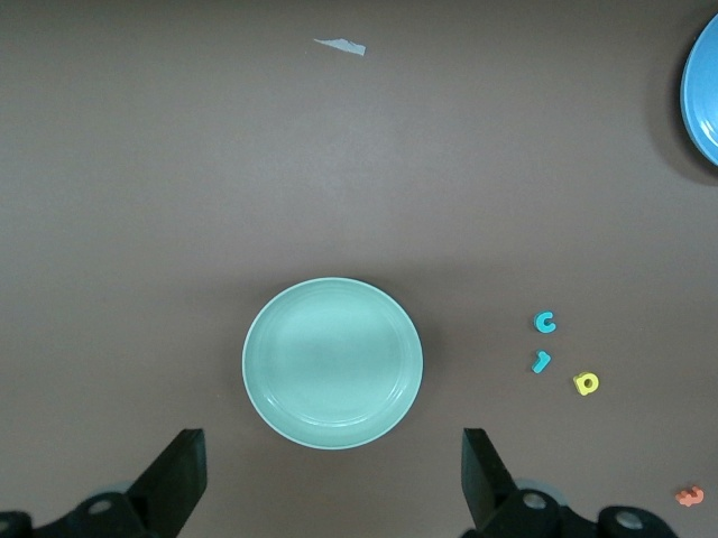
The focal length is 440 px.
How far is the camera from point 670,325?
0.512 meters

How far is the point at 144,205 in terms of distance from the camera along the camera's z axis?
1.541 feet

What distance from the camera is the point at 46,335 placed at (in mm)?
486

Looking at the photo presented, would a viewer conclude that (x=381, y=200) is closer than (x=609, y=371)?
Yes

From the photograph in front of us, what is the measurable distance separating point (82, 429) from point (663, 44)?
0.782m

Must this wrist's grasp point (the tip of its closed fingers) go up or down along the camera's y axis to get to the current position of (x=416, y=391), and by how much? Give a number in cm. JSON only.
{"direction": "down", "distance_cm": 6.8}

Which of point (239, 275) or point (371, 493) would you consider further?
point (371, 493)

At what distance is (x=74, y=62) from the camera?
446 millimetres

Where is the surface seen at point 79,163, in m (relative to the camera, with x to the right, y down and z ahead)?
(-0.303, -0.119, 0.461)

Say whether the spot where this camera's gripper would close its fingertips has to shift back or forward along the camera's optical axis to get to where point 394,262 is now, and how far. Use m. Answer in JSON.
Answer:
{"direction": "forward", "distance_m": 0.325}

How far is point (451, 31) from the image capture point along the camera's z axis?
0.456 meters

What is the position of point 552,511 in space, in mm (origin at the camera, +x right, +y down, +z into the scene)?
(44, 55, 100)

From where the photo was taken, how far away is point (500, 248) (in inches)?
19.34

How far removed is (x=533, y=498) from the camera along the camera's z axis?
10.4 centimetres

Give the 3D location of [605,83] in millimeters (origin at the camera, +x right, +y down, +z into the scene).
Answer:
(264, -208, 469)

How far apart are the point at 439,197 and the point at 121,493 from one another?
1.388 feet

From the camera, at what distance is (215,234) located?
477mm

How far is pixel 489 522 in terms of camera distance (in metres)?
0.098

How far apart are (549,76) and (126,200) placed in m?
0.477

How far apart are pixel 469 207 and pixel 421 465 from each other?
1.026 feet

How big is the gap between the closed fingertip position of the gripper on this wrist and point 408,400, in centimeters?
33.6

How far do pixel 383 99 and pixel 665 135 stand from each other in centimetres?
31.8

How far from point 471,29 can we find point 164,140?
0.347 m

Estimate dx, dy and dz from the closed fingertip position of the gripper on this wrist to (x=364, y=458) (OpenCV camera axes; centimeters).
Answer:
(1.2, 16.0, 35.7)

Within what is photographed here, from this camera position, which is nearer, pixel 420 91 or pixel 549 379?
pixel 420 91
